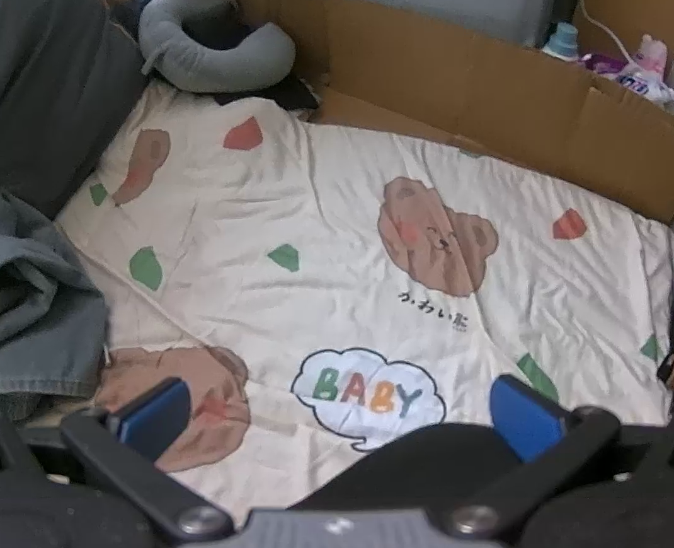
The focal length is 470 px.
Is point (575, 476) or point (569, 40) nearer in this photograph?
point (575, 476)

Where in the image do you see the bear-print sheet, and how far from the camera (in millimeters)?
(344, 219), 730 millimeters

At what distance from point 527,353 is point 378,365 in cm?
20.6

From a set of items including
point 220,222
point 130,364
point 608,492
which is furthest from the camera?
point 220,222

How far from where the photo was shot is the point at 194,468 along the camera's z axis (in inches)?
20.30

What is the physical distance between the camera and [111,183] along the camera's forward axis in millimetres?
777

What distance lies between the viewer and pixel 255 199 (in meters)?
0.75

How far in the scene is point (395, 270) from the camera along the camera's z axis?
676 millimetres

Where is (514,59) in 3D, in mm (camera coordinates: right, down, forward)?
(300, -361, 690)

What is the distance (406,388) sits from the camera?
571mm

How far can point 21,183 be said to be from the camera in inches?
25.36

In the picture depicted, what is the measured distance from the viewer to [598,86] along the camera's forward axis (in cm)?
64.3

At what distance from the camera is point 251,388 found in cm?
57.6

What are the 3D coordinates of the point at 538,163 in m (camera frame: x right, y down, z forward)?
(0.376, -0.206, 0.799)

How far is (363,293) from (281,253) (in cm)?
13.9

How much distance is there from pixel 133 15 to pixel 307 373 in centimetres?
76.0

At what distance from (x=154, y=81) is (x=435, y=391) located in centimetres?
75.1

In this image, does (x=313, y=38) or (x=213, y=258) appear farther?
(x=313, y=38)
